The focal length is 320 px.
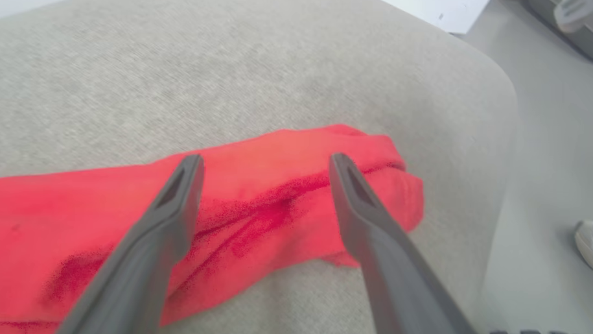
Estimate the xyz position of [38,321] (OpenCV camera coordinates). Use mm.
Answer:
(-93, 56, 110)

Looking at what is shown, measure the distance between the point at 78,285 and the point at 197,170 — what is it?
0.073 meters

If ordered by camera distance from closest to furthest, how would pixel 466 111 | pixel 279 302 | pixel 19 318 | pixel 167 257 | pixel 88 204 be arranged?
pixel 167 257 → pixel 19 318 → pixel 88 204 → pixel 279 302 → pixel 466 111

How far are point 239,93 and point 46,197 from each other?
161 mm

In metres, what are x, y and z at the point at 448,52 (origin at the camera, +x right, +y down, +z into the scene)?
(0.196, -0.149, 0.408)

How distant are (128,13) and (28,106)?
165 mm

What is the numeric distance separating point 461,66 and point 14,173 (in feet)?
1.472

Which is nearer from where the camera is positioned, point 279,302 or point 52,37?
point 279,302

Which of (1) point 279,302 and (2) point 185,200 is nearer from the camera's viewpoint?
(2) point 185,200

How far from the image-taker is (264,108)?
264 mm

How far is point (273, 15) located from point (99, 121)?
25.0 cm

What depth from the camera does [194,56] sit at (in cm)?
28.8

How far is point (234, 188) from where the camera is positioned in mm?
157

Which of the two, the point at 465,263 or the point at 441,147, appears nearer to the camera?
the point at 465,263

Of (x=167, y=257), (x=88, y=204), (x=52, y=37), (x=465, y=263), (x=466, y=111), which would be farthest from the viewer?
(x=466, y=111)

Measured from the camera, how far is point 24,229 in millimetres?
127

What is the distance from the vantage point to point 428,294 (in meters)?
0.062

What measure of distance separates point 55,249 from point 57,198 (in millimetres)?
48

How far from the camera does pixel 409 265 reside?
6.8cm

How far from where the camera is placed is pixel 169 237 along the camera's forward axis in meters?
0.076

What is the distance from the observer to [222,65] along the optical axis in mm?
288

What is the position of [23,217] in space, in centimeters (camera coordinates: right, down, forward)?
(-12.6, 2.4, 13.8)

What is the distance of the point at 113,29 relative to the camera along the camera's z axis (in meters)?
0.296
